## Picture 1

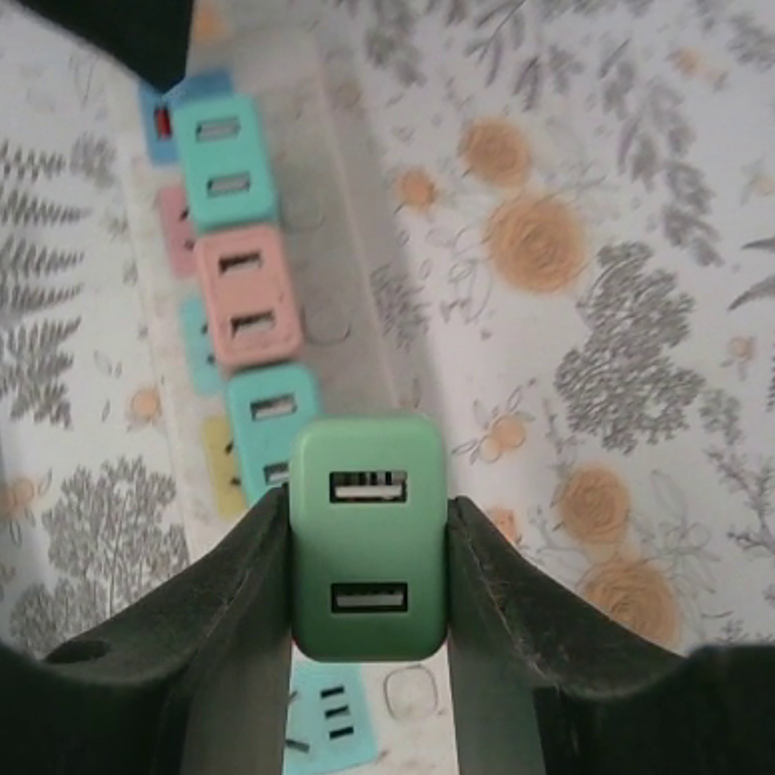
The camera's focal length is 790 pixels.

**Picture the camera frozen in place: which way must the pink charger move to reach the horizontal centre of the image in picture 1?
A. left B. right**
B

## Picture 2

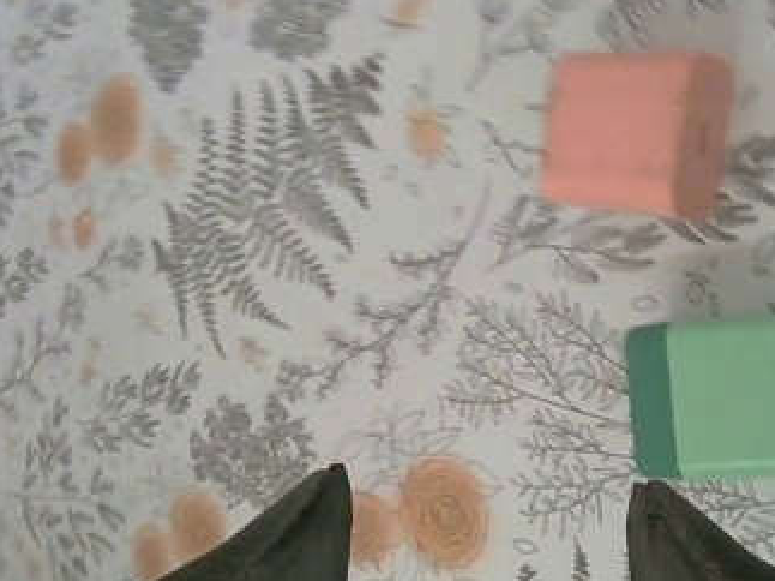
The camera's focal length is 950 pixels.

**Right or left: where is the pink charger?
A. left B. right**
B

